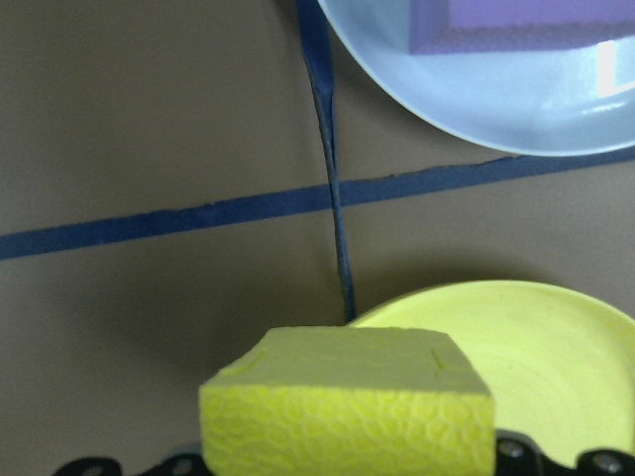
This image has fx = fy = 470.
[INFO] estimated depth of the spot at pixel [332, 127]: 18 cm
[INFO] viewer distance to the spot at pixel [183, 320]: 20 cm
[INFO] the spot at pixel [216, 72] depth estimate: 18 cm
